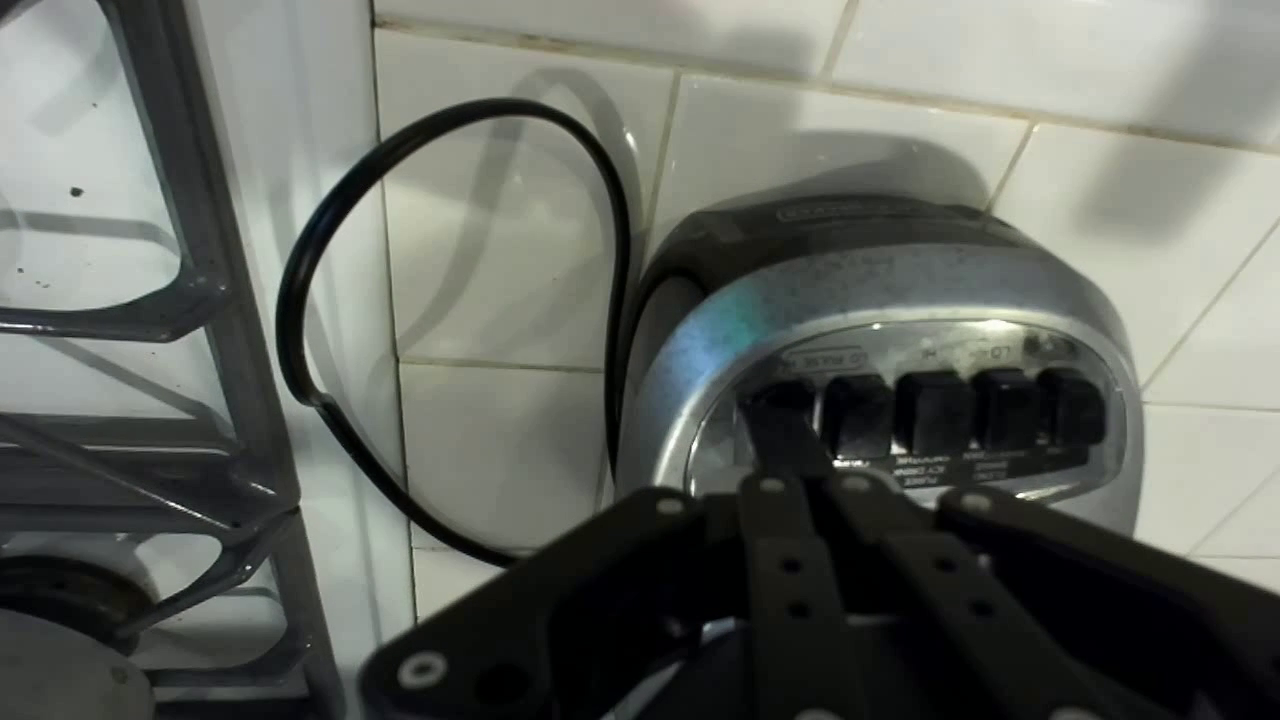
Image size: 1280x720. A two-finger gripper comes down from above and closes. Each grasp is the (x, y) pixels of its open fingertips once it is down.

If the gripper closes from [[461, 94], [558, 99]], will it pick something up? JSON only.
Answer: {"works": false, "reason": "finger_hits_object"}

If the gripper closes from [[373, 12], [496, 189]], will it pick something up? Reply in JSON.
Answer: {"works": true}

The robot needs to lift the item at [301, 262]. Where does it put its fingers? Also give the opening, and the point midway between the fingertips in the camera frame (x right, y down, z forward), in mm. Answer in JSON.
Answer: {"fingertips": [[203, 232], [484, 181]], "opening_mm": 74, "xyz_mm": [-77, -40, 188]}

